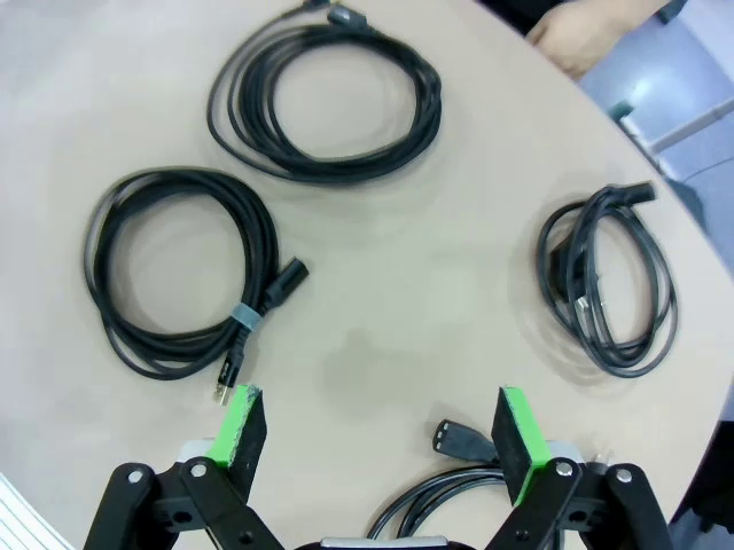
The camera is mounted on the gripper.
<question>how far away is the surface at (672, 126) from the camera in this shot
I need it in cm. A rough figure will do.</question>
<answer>151 centimeters</answer>
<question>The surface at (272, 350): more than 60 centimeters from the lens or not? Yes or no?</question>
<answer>no</answer>
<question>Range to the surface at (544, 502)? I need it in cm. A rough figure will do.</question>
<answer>8 centimeters</answer>
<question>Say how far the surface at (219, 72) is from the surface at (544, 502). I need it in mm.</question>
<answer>328 millimeters</answer>
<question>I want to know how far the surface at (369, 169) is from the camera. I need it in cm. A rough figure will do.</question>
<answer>28 centimeters</answer>
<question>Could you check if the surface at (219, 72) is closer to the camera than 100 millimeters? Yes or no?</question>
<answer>no</answer>
